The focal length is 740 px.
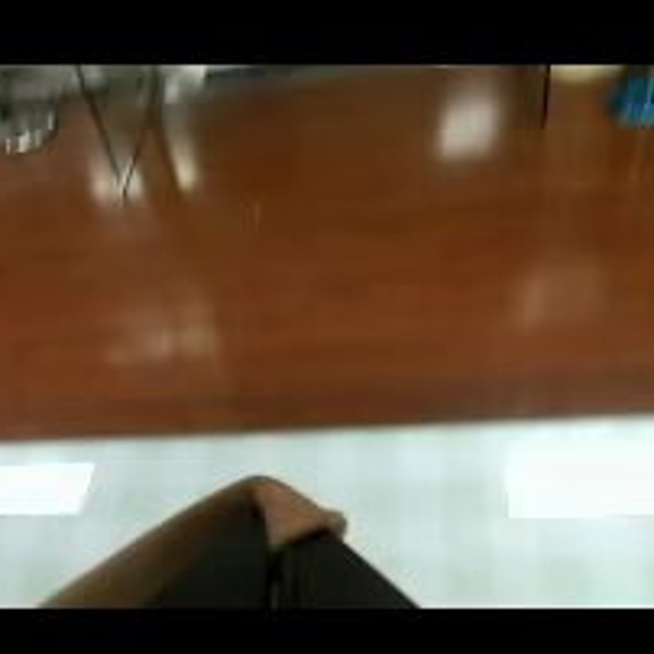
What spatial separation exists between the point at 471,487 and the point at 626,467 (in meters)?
0.132

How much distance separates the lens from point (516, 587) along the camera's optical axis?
1.916ft

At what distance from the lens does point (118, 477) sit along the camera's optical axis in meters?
0.675

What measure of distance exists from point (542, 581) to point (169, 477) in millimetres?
331

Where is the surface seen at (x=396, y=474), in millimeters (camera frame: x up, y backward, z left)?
(-132, -663, -62)

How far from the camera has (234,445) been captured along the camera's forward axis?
2.274 ft

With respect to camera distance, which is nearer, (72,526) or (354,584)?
(354,584)

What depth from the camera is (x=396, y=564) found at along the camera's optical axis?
605 millimetres

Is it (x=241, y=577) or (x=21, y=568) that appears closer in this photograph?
(x=241, y=577)

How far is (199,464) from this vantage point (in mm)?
679

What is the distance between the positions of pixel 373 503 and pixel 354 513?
19 millimetres

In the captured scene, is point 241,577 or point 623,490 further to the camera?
point 623,490

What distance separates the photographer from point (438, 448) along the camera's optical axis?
0.676m

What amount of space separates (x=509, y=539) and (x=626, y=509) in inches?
3.94

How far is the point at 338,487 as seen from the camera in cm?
66.0

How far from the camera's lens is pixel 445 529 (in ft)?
2.043

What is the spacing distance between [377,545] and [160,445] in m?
0.229

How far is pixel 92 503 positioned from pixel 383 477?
10.52 inches

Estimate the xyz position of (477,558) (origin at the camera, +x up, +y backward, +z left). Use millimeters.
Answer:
(-188, -603, -122)

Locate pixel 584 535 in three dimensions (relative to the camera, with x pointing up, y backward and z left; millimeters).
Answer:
(-169, -609, -208)

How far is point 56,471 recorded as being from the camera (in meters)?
0.688
